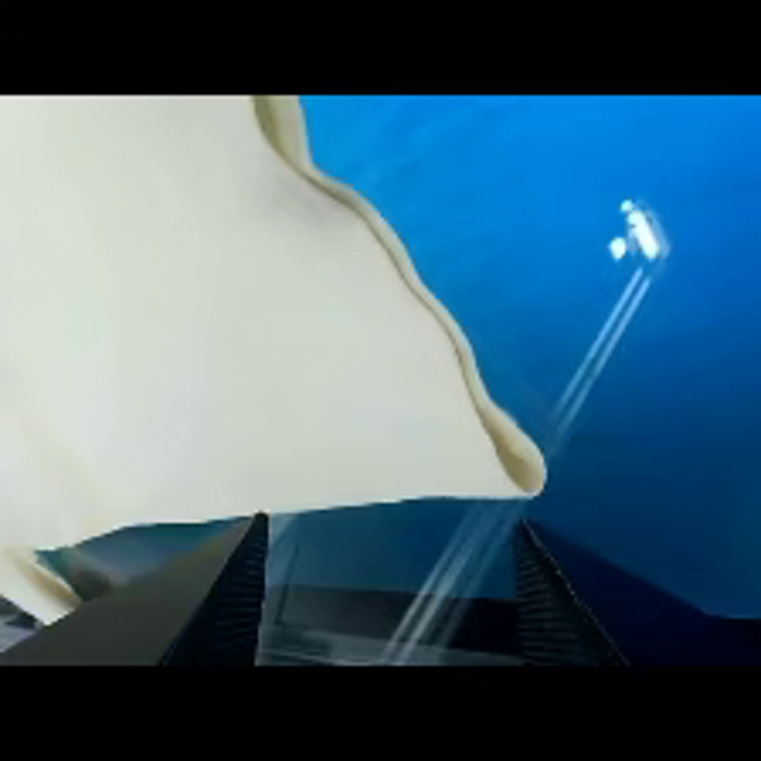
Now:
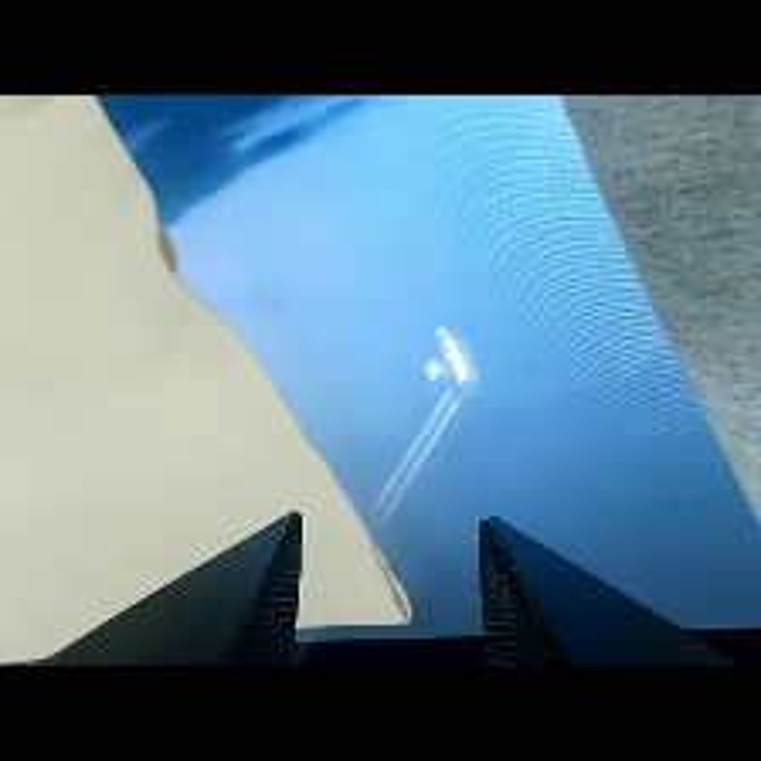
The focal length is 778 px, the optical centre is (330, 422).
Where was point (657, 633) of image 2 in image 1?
on the gripper
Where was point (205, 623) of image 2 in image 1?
on the gripper
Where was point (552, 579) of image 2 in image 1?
on the gripper
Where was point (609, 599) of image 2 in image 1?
on the gripper
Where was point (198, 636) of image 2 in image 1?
on the gripper
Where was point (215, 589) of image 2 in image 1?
on the gripper
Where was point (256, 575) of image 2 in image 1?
on the gripper
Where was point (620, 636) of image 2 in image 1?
on the gripper
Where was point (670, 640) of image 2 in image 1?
on the gripper
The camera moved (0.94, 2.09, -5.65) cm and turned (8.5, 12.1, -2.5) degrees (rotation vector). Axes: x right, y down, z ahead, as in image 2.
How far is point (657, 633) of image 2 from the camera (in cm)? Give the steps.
In image 1: it moves with the camera, so can't triangulate
Depth by eye ~ 10.7 cm
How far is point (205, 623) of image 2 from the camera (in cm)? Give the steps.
In image 1: it moves with the camera, so can't triangulate
Depth by eye ~ 11.0 cm
